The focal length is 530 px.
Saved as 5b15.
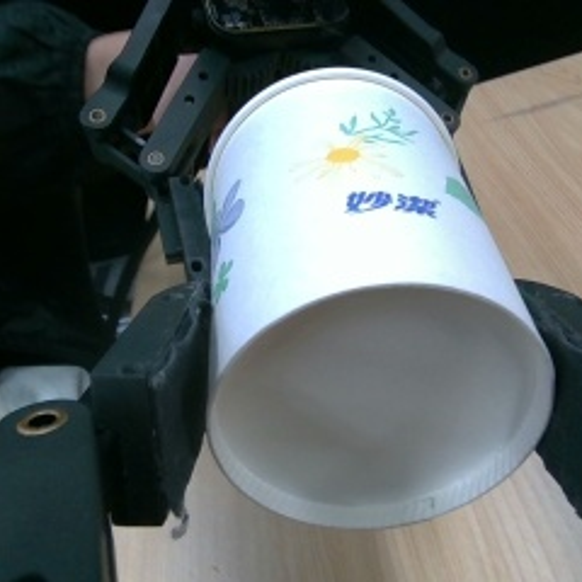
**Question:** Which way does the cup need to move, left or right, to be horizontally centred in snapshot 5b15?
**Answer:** left

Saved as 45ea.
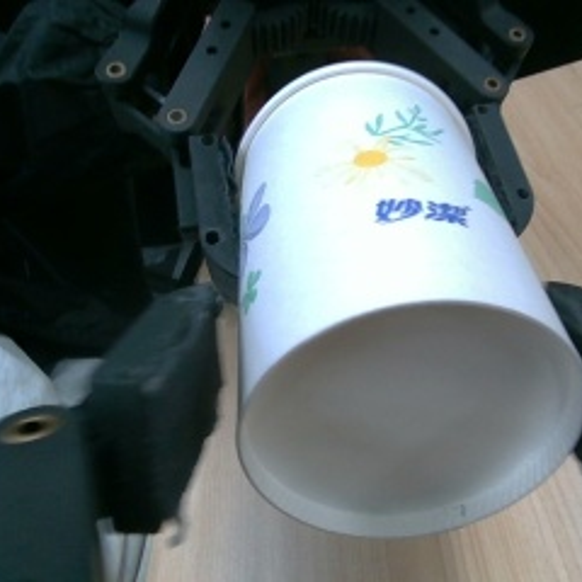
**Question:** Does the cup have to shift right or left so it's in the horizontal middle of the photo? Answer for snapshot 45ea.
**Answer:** left

